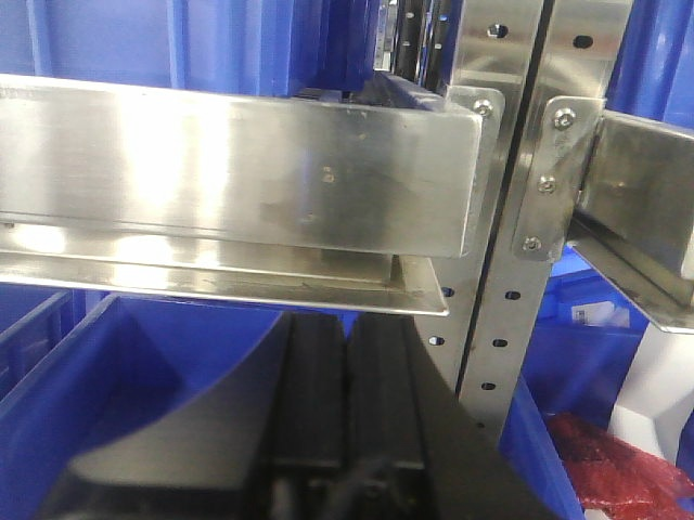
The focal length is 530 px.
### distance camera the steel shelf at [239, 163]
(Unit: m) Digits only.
0.240

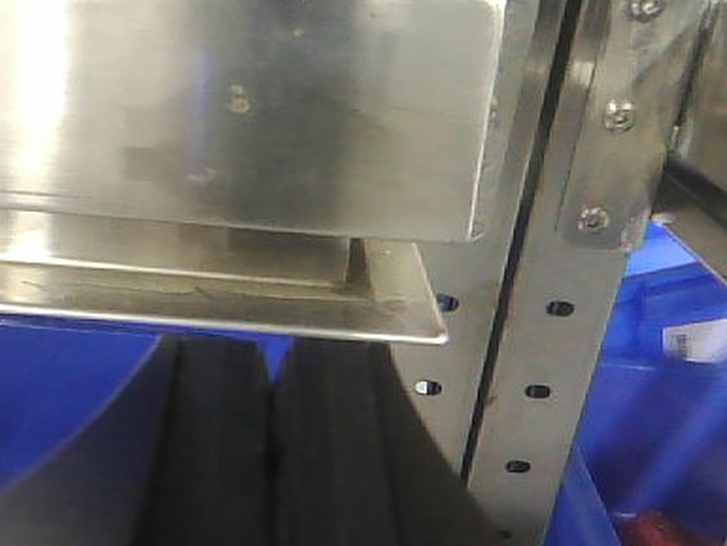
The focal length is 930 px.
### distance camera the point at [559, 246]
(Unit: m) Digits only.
0.428

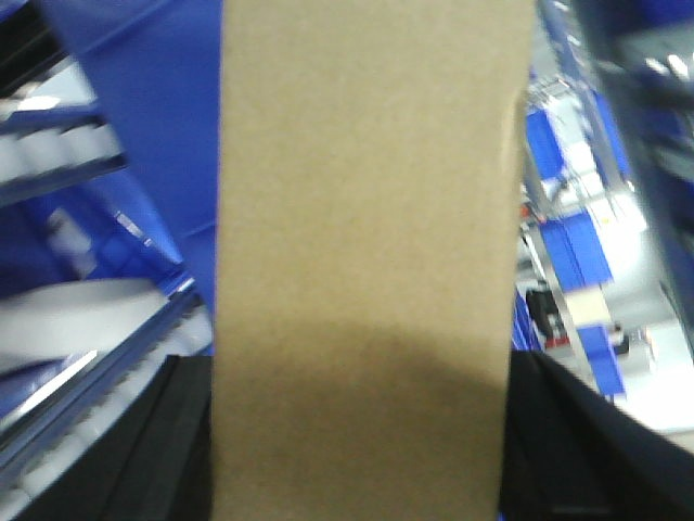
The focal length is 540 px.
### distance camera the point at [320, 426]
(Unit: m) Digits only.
0.088

